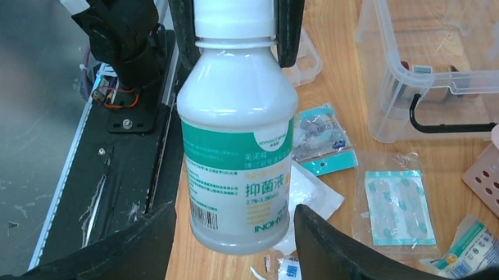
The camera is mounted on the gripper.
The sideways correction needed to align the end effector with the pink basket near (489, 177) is 254mm to the right.
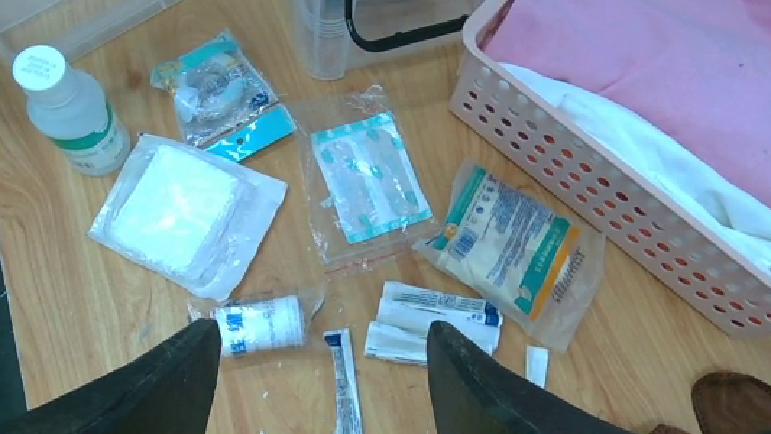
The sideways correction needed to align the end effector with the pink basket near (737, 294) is 255mm to the right.
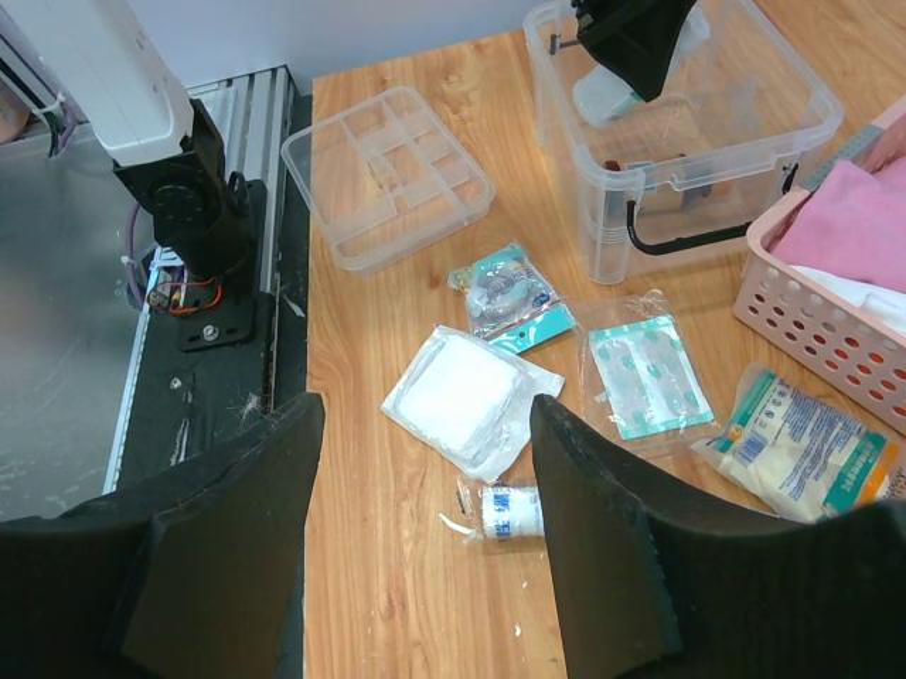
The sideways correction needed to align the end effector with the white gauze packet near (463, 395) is 17mm to the right.
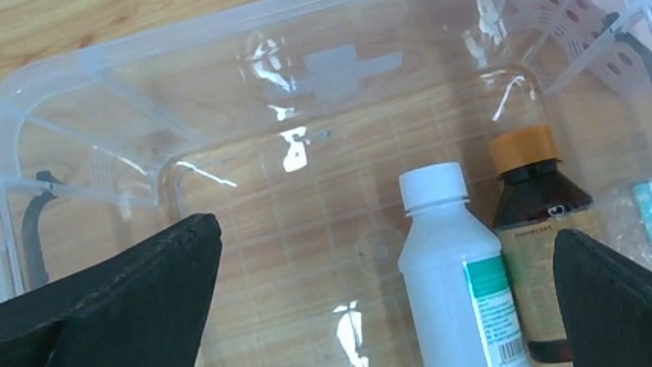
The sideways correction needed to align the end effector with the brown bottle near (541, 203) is 64mm to the right.
